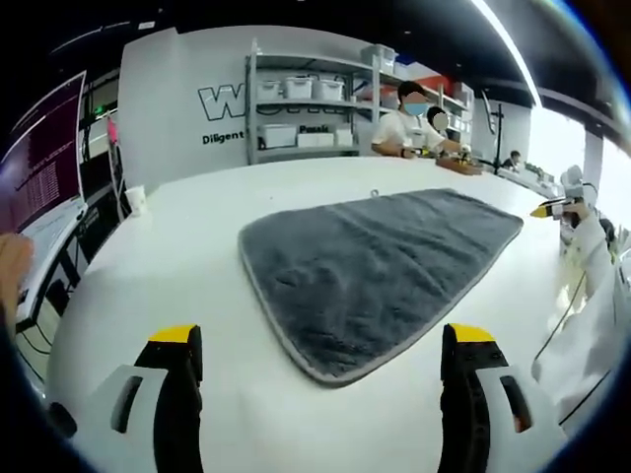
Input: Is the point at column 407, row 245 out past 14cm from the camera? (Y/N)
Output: Y
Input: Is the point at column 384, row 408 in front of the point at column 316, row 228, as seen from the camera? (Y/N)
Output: Y
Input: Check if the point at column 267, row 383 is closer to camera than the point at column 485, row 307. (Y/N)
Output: Y
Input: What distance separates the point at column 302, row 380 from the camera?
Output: 14.1cm
